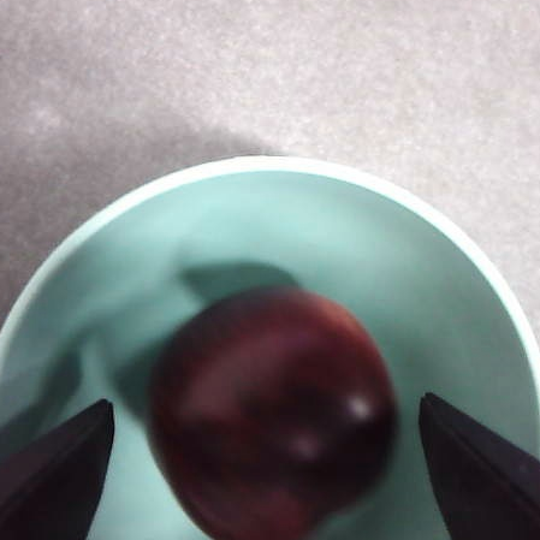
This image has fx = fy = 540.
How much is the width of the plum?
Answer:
I'd estimate 5.6 cm.
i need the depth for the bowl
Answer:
14.0 cm from the camera.
